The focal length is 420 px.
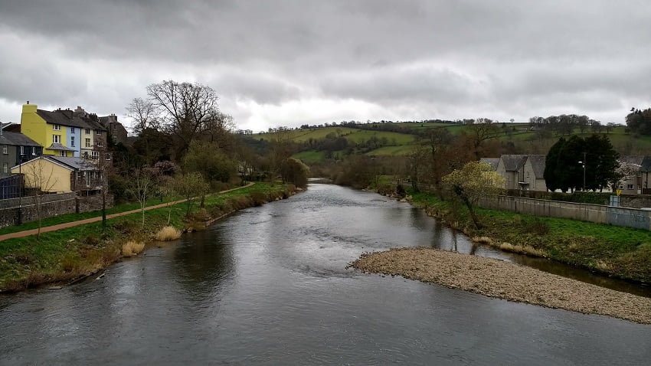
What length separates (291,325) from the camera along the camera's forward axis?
1534 cm

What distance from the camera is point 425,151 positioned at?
6228 centimetres

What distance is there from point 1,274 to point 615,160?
176 feet

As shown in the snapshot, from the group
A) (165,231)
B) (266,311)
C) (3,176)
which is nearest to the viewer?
(266,311)

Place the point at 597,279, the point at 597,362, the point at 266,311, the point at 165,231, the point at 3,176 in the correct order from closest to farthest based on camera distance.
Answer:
the point at 597,362 → the point at 266,311 → the point at 597,279 → the point at 165,231 → the point at 3,176

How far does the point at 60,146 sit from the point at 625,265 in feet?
213

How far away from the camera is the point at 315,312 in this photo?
16656 millimetres

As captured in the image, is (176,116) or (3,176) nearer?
(3,176)

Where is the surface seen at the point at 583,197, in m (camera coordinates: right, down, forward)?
(23.10, 1.27, 37.78)

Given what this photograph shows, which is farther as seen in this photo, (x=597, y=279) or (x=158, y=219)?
(x=158, y=219)

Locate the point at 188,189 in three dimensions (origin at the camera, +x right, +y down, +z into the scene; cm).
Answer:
(-1247, 59, 3834)

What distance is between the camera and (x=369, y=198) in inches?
2719

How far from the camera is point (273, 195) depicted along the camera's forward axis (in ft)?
215

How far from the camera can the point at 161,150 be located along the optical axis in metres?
63.3

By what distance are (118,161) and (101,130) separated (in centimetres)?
2577

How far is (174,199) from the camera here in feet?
153

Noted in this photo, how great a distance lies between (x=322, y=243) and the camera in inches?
1222

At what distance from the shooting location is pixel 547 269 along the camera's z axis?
2386 centimetres

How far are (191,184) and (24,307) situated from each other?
2237 cm

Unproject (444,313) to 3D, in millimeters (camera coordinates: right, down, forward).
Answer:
(4706, 5160, 16703)

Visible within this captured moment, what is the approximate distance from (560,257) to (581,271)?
2.48 metres

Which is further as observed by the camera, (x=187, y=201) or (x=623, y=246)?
(x=187, y=201)

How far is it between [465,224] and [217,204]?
26.3 metres
